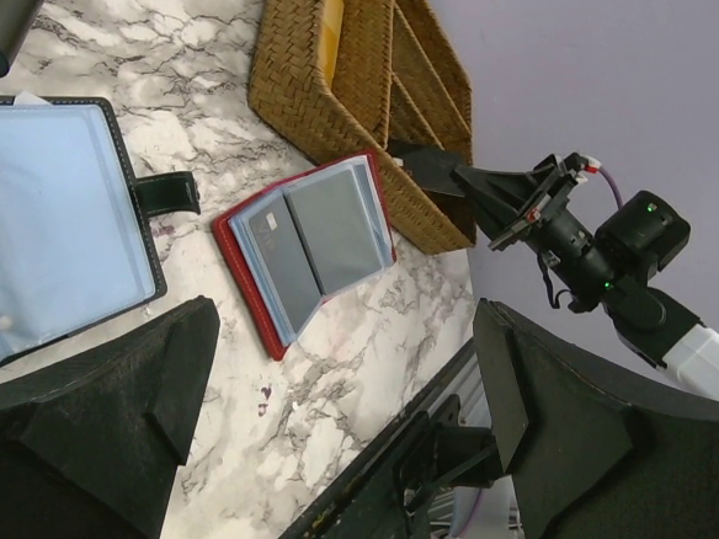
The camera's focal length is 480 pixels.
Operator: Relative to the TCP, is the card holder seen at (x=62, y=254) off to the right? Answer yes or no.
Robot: no
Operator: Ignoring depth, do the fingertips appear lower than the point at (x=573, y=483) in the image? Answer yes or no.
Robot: no
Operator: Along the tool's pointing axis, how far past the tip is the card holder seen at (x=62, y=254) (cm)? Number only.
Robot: 5
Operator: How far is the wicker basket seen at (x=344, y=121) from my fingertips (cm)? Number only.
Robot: 22
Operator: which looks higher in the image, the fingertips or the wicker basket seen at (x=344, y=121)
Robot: the wicker basket seen at (x=344, y=121)
